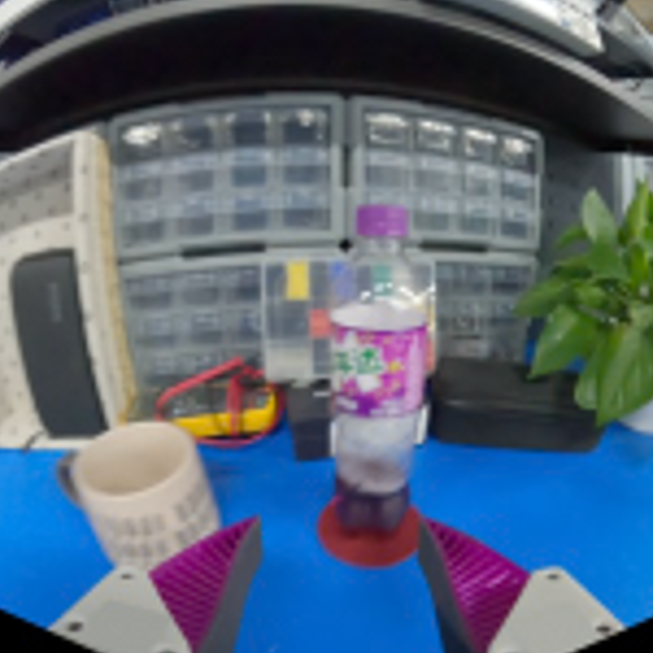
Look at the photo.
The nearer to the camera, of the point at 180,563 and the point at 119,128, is the point at 180,563.
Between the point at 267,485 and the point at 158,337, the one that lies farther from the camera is the point at 158,337.
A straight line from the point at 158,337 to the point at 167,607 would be 40.7 centimeters long.
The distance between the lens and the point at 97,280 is 33.8 centimeters.
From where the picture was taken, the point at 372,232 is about 20.2 centimeters away.
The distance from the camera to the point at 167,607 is 7.3 centimeters.
